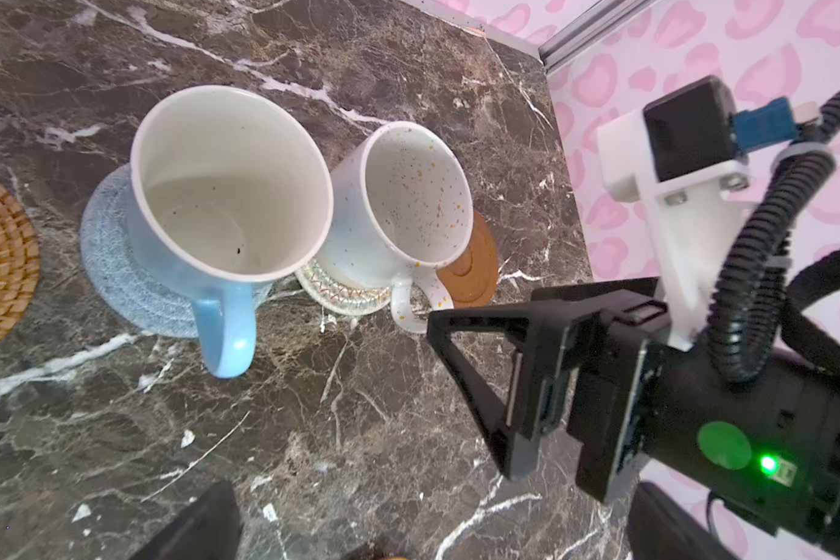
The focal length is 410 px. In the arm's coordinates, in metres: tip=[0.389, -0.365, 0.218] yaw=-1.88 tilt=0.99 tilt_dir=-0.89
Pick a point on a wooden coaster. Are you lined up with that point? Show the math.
Wooden coaster: at (4, 240)
Going straight down, the gripper lands at: (202, 451)
Offset right in the picture ≈ -0.105 m
Offset up in the picture ≈ 0.098 m
Picture right, in the arm's axes = (cos(yaw), sin(yaw)) = (cos(-1.88), sin(-1.88)) = (-0.304, -0.953)
Picture up, in the arm's axes = (-sin(yaw), cos(yaw)) = (0.953, -0.304)
Move = offset right × picture right + offset up × picture up = -0.105 × (-0.304, -0.953) + 0.098 × (0.953, -0.304) = (0.125, 0.070) m
Goal = tip + move = (0.389, -0.365) + (0.125, 0.070) = (0.514, -0.295) m
Distance to move = √(0.125² + 0.070²) = 0.143 m
Lined up (within 0.02 m)? 0.143 ≥ 0.02, so no
